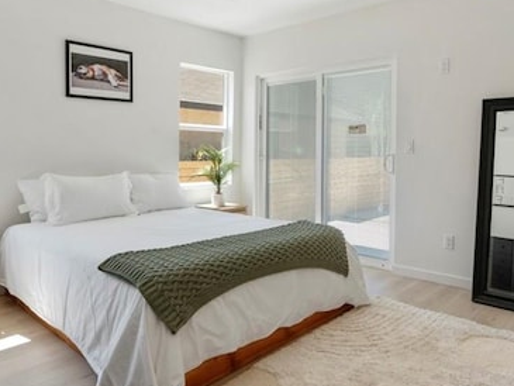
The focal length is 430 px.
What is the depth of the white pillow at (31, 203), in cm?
326.2
